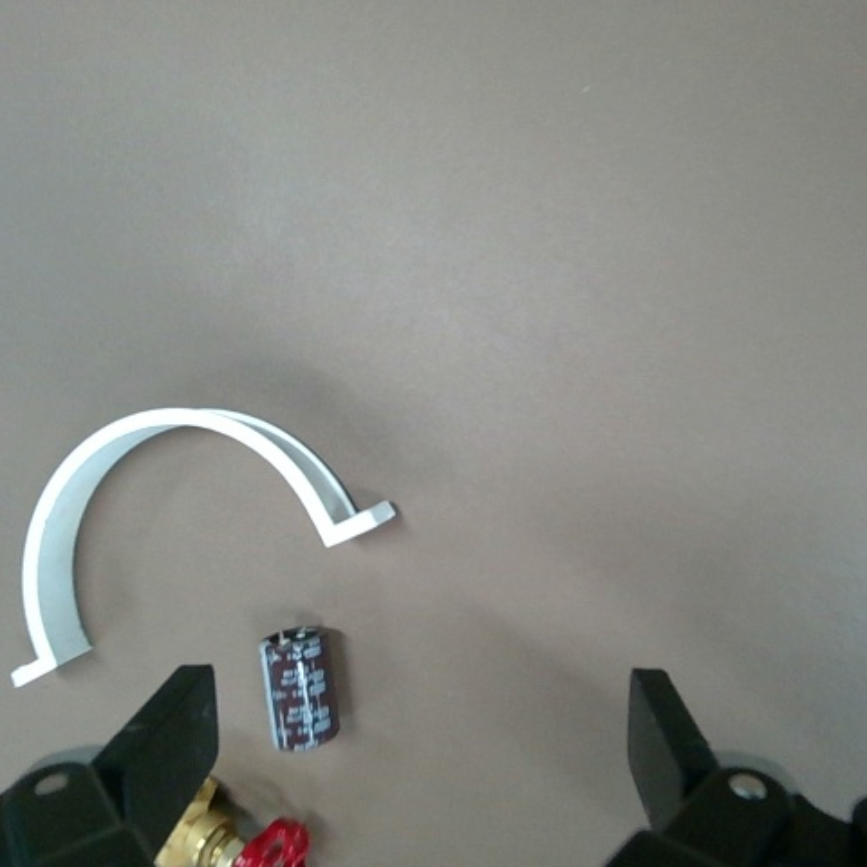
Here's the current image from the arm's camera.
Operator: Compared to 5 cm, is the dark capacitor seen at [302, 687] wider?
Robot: no
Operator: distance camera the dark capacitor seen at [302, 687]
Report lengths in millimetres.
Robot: 301
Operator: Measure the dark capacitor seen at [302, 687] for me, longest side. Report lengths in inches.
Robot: 2.1
